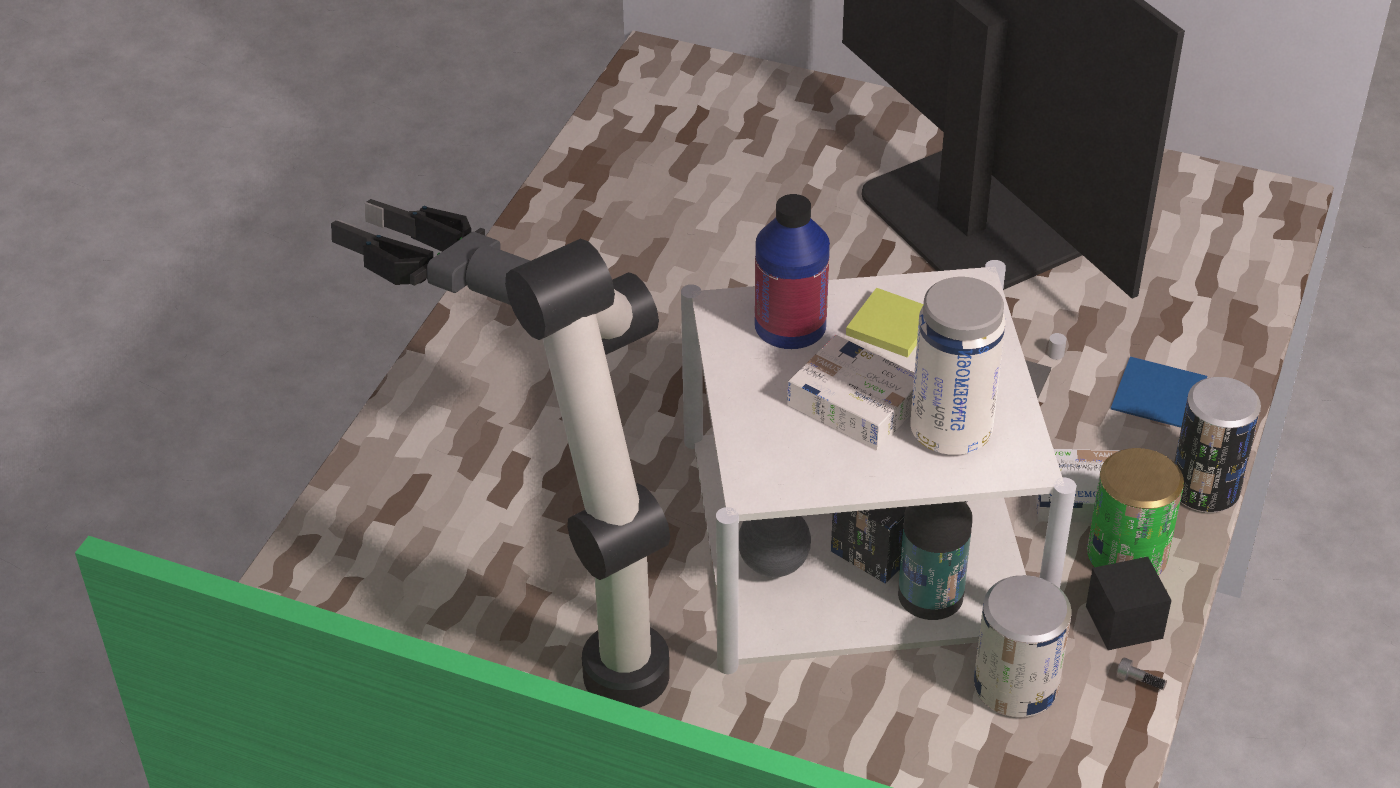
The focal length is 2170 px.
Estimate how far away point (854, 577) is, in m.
1.985
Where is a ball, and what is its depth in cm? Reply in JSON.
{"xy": [774, 545], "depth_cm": 194.0}
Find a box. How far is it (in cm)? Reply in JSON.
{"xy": [853, 391], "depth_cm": 184.5}
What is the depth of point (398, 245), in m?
1.973
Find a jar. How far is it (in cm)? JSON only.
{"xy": [957, 365], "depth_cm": 175.2}
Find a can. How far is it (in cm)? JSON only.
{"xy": [1135, 508], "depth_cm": 191.2}
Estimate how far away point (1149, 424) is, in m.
2.133
